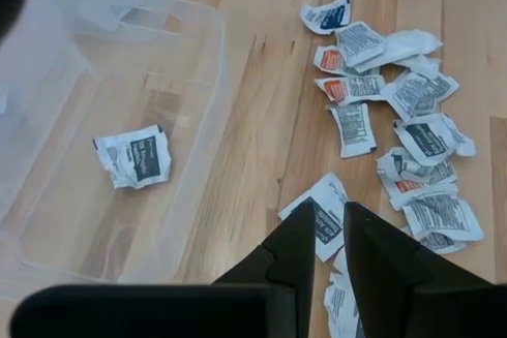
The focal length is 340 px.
1. Were this image turned on its side clockwise, would the small white packet @ x=133, y=152 be shown below or above the white wrapper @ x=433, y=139?
above
2. Which side of the white wrapper, right or left from the camera's view, can a gripper come in from sideways with no risk of bumping the small white packet @ x=133, y=152?
right
